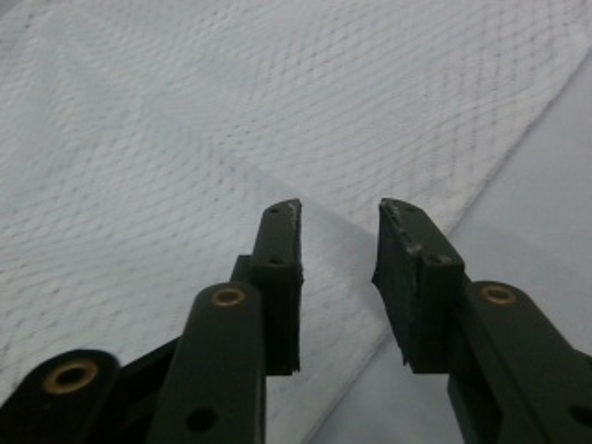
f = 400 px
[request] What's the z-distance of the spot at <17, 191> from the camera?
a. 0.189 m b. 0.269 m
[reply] a. 0.189 m
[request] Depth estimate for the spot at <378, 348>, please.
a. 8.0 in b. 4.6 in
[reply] b. 4.6 in
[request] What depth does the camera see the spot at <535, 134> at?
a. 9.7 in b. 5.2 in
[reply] b. 5.2 in
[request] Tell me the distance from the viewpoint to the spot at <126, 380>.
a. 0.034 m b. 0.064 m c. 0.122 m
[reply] b. 0.064 m
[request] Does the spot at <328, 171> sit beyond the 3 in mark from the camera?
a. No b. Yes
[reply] b. Yes
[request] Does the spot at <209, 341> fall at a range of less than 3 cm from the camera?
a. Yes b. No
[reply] b. No
